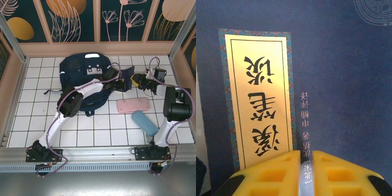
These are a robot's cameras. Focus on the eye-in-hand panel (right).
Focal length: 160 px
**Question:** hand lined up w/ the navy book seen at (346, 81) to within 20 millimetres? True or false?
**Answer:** False.

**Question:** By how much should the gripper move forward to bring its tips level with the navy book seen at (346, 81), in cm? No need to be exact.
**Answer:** About 2 centimetres.

